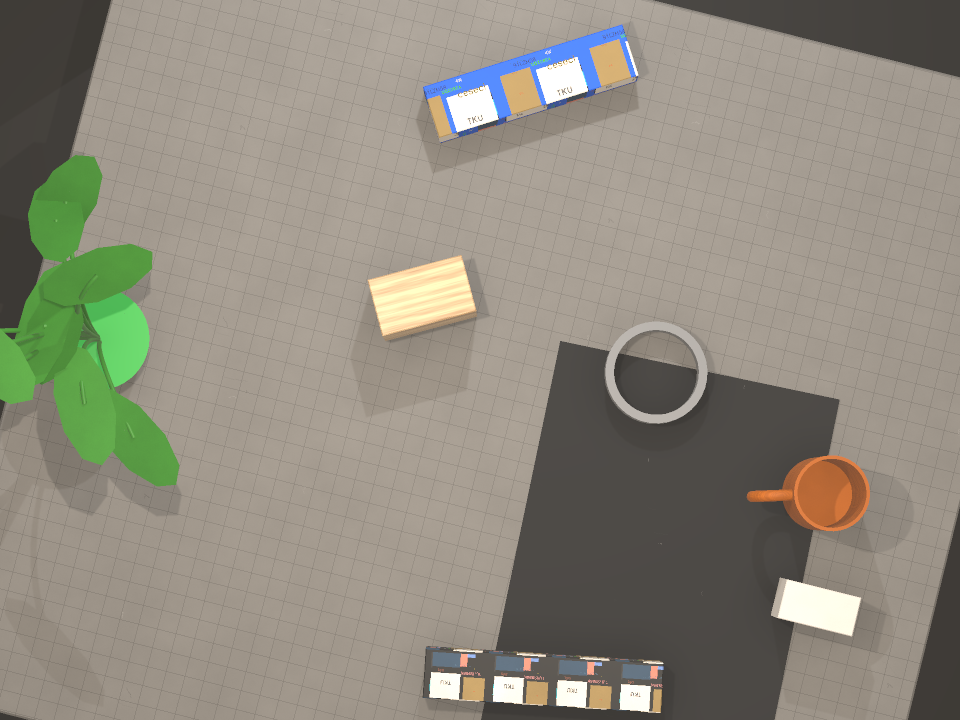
### Looking at this photo, what's the depth of the box at 531,84? Use meters.
2.43 m

### how far apart the box at 531,84 and the block at 422,298
Use meters.
0.22 m

### Does the gap between the lens and the block at 422,298 exceed 4 m?
no

### Distance of the spot at 397,226 relative to the spot at 514,78? Use meters.
0.17 m

### How long would a straight line from the spot at 625,347 to the spot at 542,683 be? Use meters.
0.31 m

### Under 2 m from the camera, the spot at 294,166?
no

### Is the spot at 671,0 nearer to the camera than the spot at 514,78, or the other way round?
the spot at 514,78

